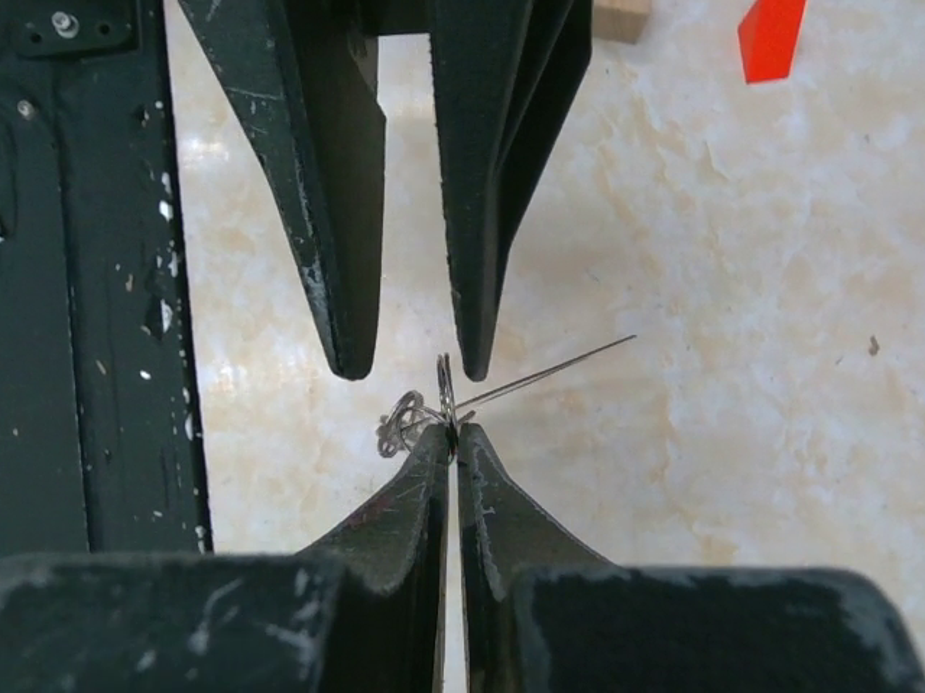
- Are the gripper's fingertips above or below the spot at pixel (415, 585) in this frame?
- Above.
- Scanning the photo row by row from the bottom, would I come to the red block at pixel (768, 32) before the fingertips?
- No.
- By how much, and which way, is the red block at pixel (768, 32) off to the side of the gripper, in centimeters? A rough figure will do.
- 17 cm to the right.
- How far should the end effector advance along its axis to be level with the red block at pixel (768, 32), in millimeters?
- 274 mm.
